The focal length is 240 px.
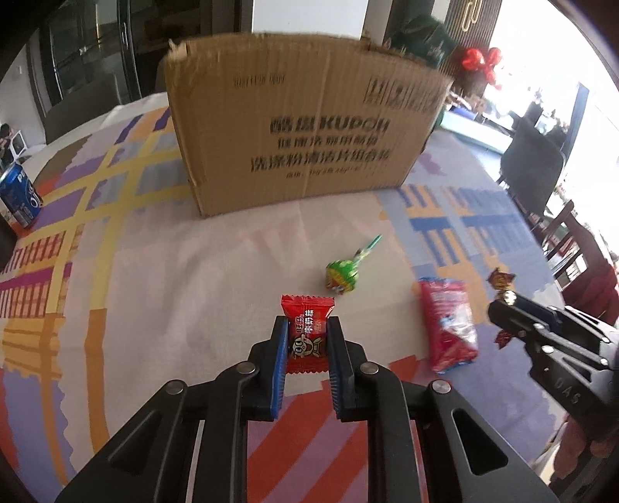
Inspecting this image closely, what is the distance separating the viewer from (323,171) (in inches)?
8.00

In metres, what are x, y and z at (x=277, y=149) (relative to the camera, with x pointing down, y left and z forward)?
(-0.087, 0.022, 0.167)

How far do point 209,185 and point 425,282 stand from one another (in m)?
0.20

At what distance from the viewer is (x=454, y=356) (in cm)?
15.1

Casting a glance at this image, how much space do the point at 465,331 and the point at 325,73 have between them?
22.0cm

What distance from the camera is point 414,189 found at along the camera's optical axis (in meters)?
0.27

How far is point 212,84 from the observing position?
0.340 feet

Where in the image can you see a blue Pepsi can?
[19, 194]

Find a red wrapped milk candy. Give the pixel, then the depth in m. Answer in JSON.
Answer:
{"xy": [308, 319], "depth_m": 0.117}

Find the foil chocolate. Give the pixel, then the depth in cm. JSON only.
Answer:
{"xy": [502, 281], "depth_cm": 14.1}

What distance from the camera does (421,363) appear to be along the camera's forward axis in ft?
0.52

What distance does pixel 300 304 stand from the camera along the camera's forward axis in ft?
0.41

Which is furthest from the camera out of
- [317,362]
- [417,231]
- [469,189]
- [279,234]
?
[469,189]

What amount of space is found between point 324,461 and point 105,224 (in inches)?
12.03

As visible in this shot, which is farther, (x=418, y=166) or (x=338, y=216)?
(x=418, y=166)

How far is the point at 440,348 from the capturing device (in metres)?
0.15

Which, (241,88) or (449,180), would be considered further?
(449,180)

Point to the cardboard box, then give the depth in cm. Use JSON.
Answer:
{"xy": [306, 128], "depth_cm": 15.6}

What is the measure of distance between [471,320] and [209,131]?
25.1 centimetres

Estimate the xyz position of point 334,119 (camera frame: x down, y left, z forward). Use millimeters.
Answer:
(-108, -21, 155)

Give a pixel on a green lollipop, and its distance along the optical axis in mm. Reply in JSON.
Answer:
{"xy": [342, 273], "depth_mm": 168}

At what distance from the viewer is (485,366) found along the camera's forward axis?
157 millimetres

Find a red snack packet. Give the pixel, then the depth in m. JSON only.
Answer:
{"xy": [449, 325], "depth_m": 0.161}
